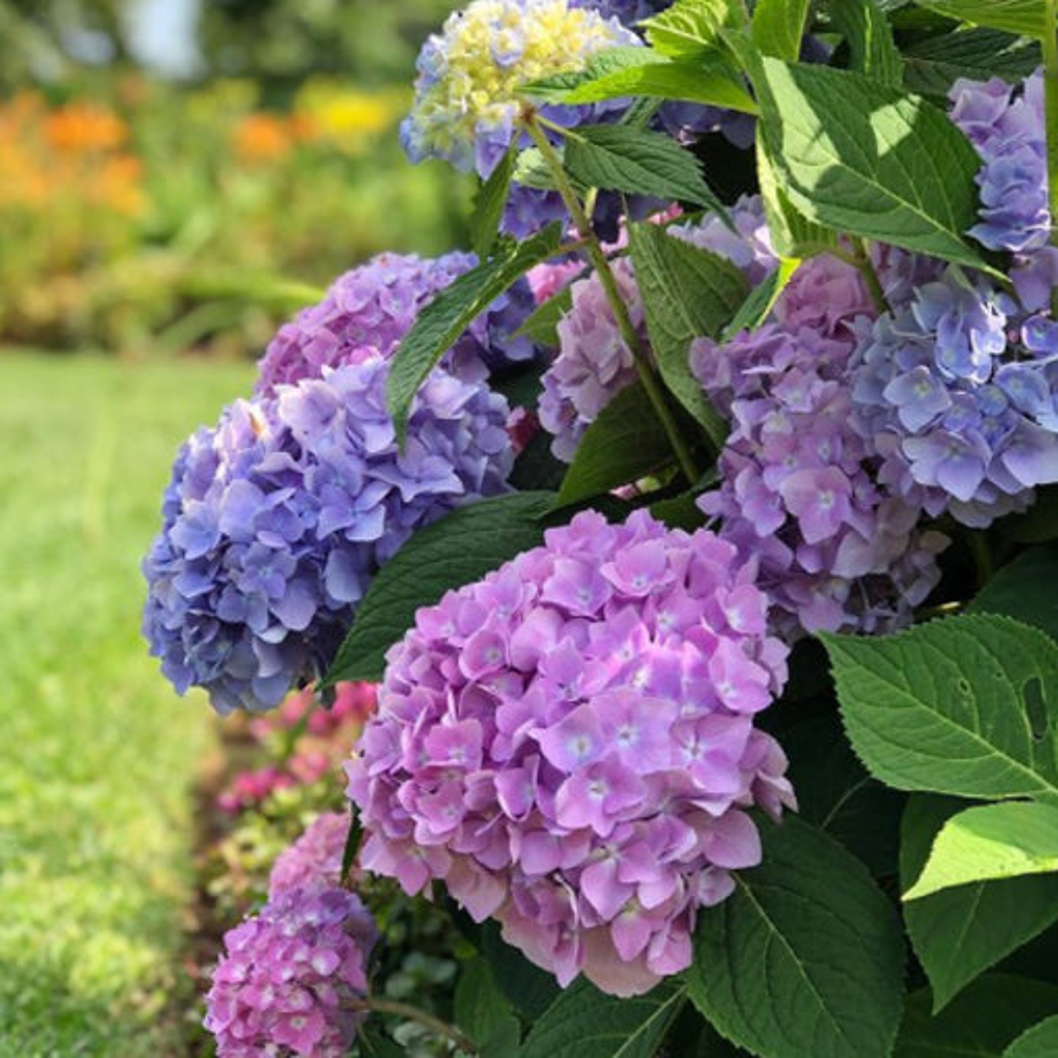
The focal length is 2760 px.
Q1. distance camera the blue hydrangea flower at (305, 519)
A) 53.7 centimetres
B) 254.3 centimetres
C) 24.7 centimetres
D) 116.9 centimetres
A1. D

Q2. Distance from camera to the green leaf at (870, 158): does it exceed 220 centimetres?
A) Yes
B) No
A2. B

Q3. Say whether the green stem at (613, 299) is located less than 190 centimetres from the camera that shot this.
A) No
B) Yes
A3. B

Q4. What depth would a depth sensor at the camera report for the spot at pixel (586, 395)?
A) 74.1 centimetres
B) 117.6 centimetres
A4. B

